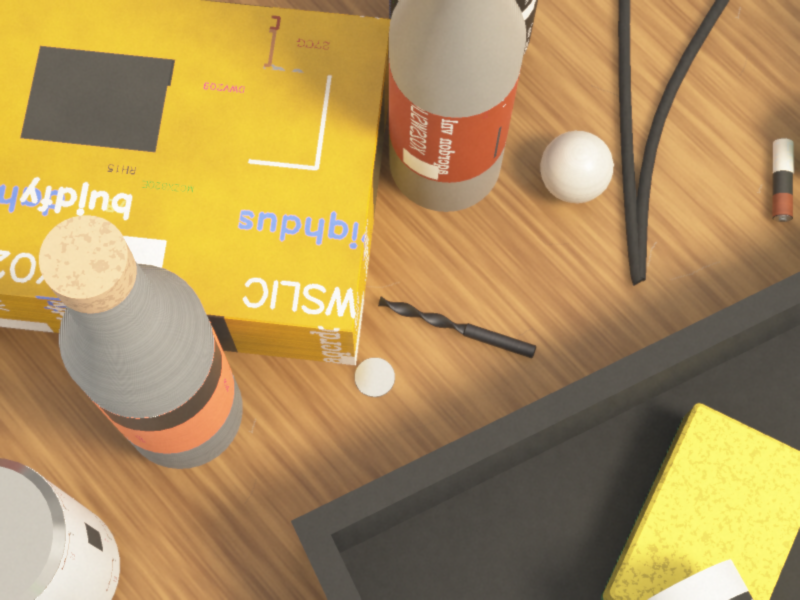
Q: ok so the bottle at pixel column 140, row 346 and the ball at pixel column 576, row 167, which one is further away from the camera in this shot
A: the ball
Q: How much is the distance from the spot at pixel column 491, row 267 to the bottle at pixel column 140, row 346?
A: 24.4 centimeters
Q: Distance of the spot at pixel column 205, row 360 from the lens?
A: 54.9 centimeters
